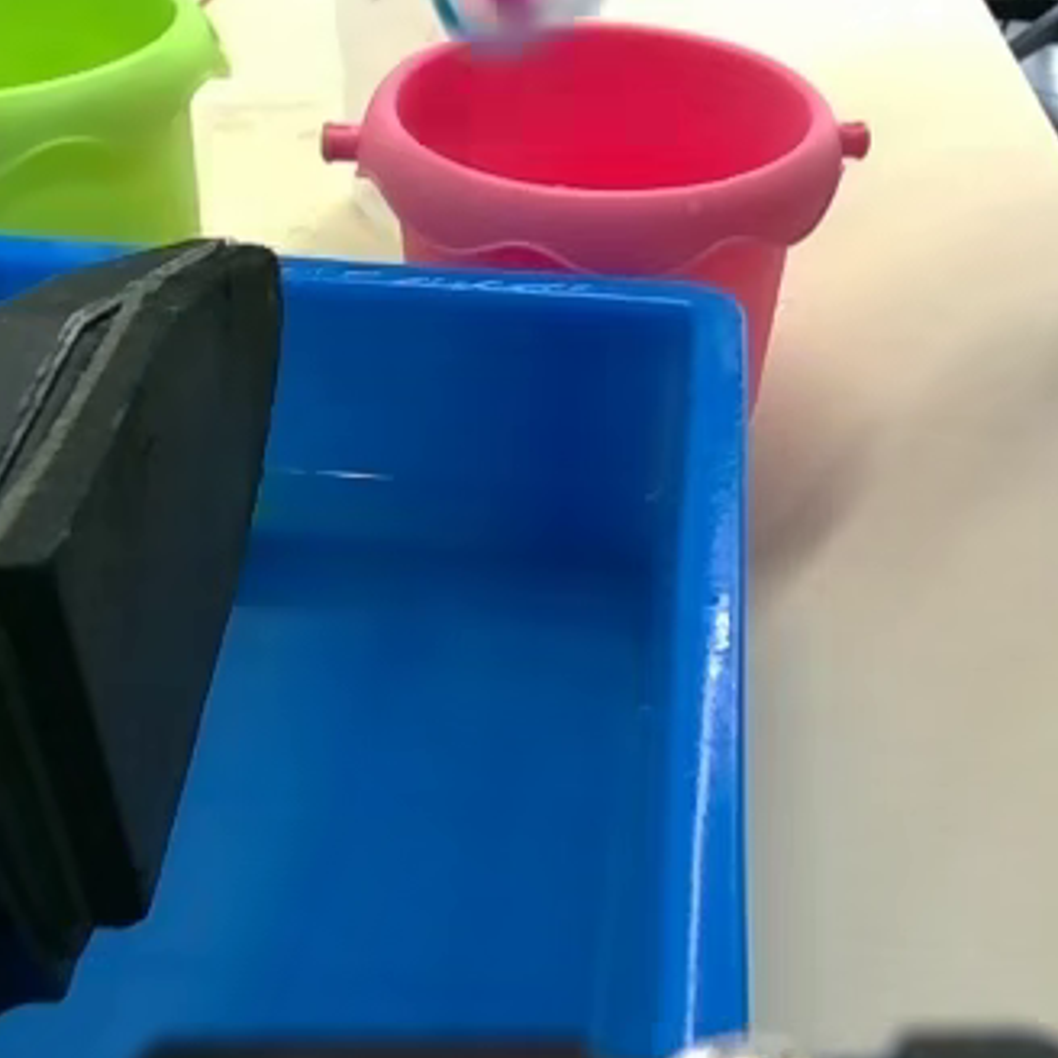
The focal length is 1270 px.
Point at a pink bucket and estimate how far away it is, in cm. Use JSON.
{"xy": [614, 149], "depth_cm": 34.8}
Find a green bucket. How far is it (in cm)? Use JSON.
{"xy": [56, 101], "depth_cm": 30.5}
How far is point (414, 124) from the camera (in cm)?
31.5
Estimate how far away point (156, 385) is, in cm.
7.0
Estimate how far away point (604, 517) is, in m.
0.271
